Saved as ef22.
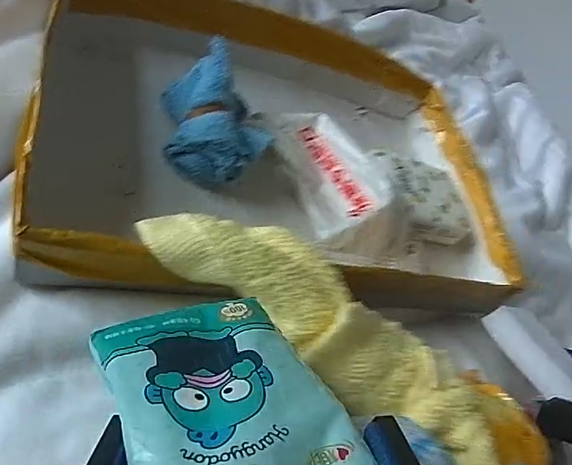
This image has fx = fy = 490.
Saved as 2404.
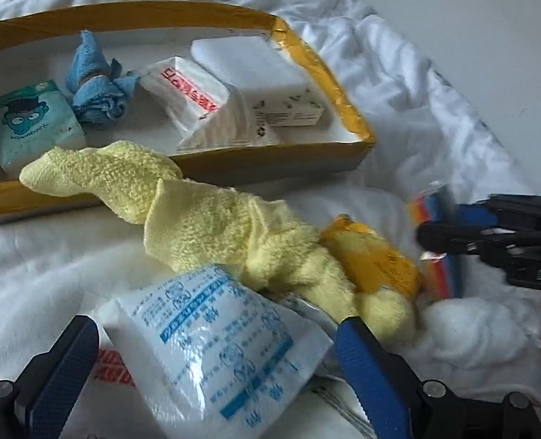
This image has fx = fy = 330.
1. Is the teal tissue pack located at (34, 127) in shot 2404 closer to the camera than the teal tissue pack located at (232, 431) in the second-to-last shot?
no
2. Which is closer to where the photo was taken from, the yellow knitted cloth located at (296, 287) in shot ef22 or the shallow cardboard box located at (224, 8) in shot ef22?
the yellow knitted cloth
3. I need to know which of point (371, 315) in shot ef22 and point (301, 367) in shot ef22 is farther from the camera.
point (371, 315) in shot ef22
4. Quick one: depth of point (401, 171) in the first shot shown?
30.9cm
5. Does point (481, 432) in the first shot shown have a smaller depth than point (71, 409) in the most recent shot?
no
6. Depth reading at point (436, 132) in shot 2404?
58.6cm
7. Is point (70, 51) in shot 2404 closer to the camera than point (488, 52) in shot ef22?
yes
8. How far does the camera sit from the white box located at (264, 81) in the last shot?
23.9cm
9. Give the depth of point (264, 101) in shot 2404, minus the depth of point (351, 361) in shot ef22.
6.7cm
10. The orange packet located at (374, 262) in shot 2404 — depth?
18.2cm
